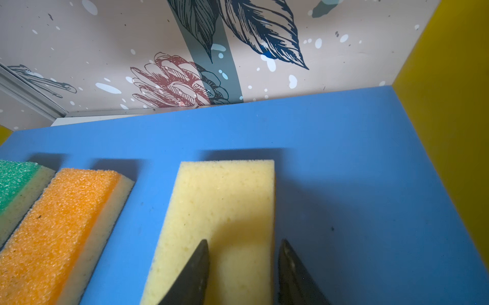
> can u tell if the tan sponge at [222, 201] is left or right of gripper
Left.
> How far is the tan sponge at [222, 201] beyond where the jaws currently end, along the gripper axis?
1.9 cm.
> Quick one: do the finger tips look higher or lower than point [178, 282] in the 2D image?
Higher.
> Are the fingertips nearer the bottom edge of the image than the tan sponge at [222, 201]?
Yes.
